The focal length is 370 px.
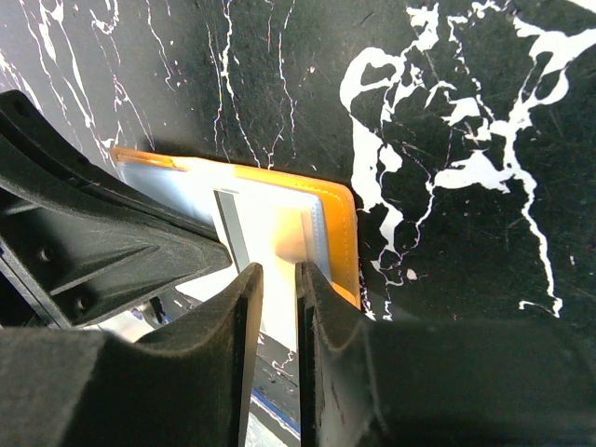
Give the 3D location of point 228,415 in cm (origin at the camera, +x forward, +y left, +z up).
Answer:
(7.6, 1.5, -4.0)

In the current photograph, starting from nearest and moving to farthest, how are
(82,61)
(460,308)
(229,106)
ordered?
1. (460,308)
2. (229,106)
3. (82,61)

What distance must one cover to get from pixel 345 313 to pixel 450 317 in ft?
0.189

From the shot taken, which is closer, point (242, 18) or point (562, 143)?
point (562, 143)

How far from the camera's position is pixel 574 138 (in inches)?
3.07

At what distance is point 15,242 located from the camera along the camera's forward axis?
0.147m

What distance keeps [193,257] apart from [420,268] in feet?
0.347

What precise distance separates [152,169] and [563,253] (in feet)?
0.589

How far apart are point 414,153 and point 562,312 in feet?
0.196

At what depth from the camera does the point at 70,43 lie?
0.654 ft

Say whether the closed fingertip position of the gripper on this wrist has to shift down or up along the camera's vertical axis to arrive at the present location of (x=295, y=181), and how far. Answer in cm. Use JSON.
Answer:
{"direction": "up", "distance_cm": 3.4}

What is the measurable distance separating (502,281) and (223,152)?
0.390ft

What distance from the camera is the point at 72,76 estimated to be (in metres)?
0.220

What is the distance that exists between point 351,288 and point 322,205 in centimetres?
3.7

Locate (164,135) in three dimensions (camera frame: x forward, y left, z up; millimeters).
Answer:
(186, 69, 47)

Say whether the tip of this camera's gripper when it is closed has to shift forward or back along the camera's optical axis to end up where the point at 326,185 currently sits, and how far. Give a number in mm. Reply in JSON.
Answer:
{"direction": "back", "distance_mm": 20}

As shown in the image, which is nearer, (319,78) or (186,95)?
(319,78)

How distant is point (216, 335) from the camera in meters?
0.072

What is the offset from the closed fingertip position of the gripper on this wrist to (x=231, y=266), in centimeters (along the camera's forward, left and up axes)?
(4.1, 2.7, -0.4)

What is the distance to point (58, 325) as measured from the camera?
6.64 inches

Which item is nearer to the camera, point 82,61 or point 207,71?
point 207,71

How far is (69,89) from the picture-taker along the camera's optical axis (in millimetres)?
233

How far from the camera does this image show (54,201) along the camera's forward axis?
0.142m

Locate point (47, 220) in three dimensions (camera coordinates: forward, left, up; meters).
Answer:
(0.155, 0.107, 0.003)

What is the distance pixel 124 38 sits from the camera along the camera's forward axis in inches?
6.48

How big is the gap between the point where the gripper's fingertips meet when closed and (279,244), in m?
0.012

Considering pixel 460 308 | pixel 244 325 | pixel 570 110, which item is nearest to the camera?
pixel 570 110
